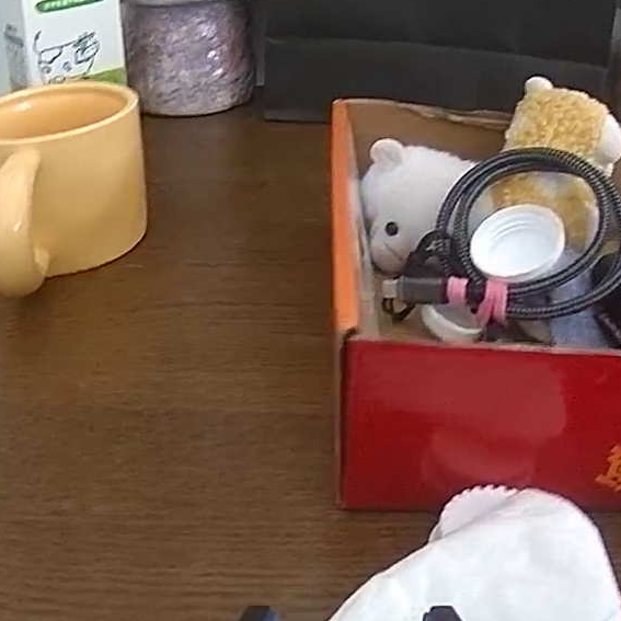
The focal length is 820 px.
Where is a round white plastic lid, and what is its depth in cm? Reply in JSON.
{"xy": [518, 245], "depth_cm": 34.4}
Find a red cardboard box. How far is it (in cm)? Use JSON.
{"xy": [433, 418], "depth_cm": 24.9}
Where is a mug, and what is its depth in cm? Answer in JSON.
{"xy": [49, 157], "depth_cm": 35.1}
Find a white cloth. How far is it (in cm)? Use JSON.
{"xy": [524, 566], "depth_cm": 23.2}
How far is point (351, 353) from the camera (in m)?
0.233
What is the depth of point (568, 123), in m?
0.367
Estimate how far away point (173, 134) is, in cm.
56.0
